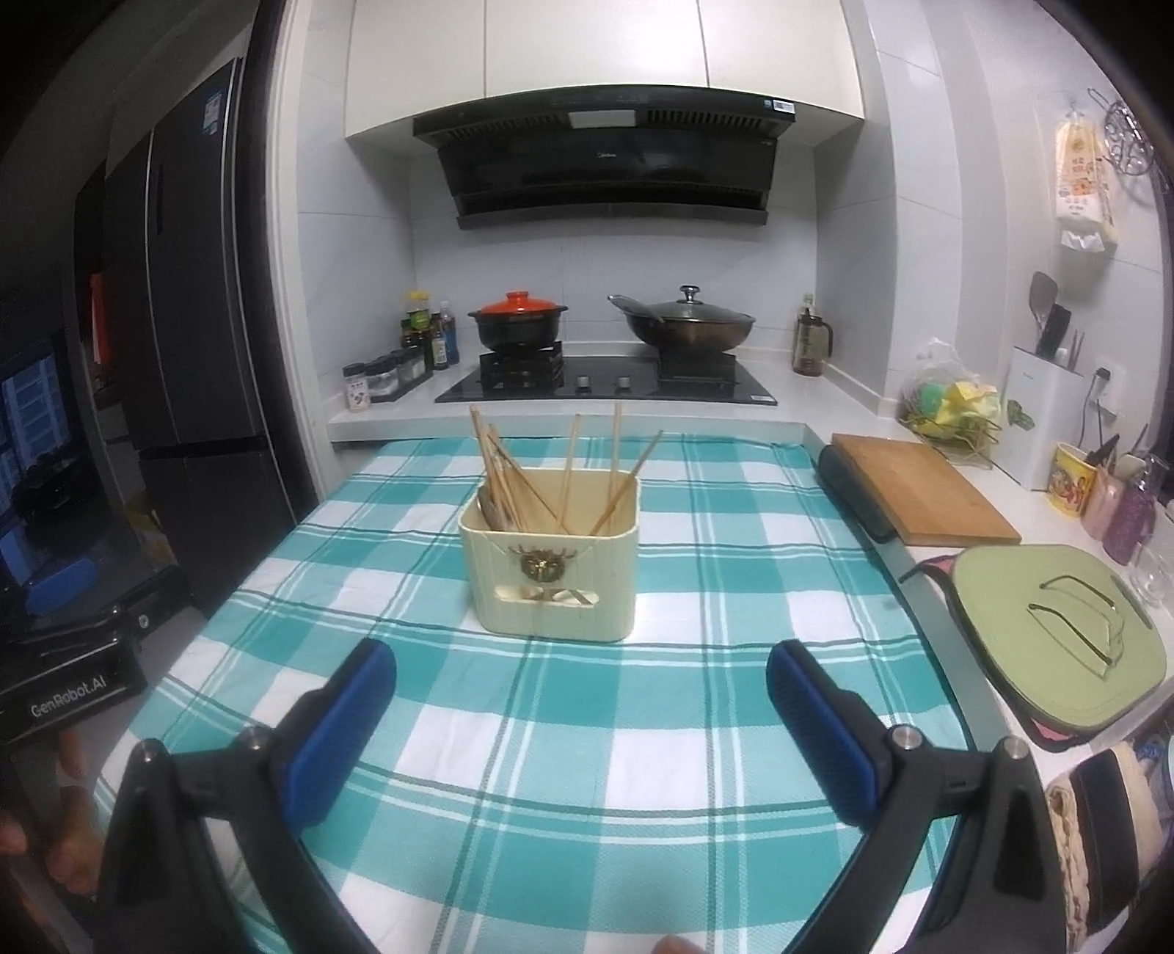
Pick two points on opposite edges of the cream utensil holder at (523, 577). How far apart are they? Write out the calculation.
True size ~ 15.2 cm
Opposite edges: (463, 551), (636, 556)
Apparent size = sqrt((636 - 463)**2 + (556 - 551)**2) = 173 px
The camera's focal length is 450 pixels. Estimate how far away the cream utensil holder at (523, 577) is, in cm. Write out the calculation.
Distance from the camera = focal length * true size / apparent size = 450 * 15.2 / 173 = 39.5 cm
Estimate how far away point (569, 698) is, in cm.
36.9
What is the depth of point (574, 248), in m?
1.181
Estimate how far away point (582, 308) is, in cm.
127.6
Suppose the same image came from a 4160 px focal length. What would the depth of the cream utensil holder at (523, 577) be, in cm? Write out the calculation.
Distance from the camera = focal length * true size / apparent size = 4160 * 15.2 / 173 = 365.5 cm
